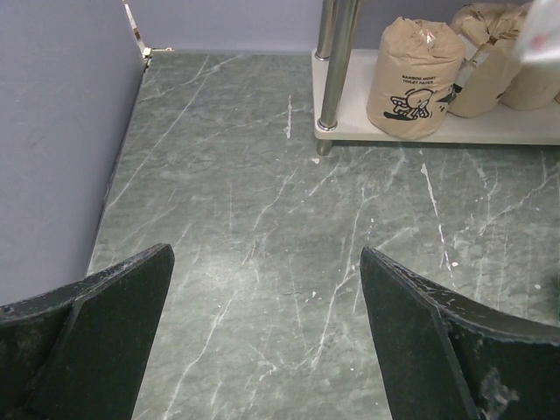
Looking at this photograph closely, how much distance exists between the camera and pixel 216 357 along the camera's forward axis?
16.51 inches

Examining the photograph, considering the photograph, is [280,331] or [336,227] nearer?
[280,331]

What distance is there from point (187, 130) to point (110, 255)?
24.5cm

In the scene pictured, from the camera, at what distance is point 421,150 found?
22.83 inches

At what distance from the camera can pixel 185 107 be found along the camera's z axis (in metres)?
0.62

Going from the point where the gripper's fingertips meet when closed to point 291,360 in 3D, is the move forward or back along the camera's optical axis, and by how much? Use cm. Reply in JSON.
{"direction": "forward", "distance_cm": 26.9}

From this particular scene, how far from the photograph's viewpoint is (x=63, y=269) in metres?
0.45

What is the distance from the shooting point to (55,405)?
0.07 metres

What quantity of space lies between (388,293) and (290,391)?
343 mm

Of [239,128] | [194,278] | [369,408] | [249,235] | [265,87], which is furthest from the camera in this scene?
[265,87]

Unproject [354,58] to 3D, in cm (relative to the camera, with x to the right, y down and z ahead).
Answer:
(13.2, -26.9, 59.5)

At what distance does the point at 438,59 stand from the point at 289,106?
0.28 metres

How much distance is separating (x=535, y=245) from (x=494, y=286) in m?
0.10

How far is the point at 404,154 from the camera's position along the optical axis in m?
0.57

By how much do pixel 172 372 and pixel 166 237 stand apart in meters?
0.18

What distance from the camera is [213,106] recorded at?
624mm

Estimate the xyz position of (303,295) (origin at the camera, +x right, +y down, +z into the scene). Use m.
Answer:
(0.032, 0.111, 0.458)

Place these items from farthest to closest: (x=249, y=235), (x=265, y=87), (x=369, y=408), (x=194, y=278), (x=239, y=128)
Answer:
1. (x=265, y=87)
2. (x=239, y=128)
3. (x=249, y=235)
4. (x=194, y=278)
5. (x=369, y=408)

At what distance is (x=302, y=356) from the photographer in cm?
42.1

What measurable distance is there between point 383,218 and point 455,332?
45.8 cm

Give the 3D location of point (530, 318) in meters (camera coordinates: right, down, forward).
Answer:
(0.330, 0.140, 0.445)

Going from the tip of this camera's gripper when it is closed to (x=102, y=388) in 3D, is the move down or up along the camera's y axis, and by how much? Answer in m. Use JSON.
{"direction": "down", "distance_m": 0.027}

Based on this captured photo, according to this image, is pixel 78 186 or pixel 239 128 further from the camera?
pixel 239 128

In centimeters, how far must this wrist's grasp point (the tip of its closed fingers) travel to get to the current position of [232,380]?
32.1

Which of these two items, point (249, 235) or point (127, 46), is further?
point (127, 46)

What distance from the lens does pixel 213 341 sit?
42.8 centimetres

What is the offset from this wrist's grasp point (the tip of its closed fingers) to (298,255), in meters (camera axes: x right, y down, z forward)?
(0.027, 0.043, 0.336)
